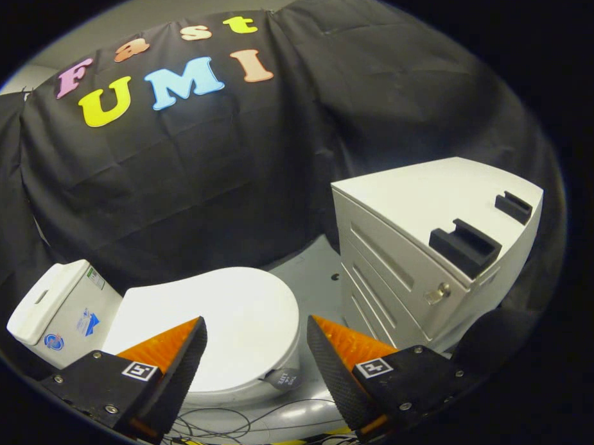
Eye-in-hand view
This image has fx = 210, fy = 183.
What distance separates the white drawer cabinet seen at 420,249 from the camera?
19.3 cm from the camera.
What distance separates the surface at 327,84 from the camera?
78.1 cm from the camera.
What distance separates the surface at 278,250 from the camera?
117.4 cm from the camera.
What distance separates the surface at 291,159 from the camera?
104.3 cm from the camera.
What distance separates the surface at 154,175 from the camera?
76.5 cm from the camera.
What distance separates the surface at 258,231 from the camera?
107.6 cm from the camera.
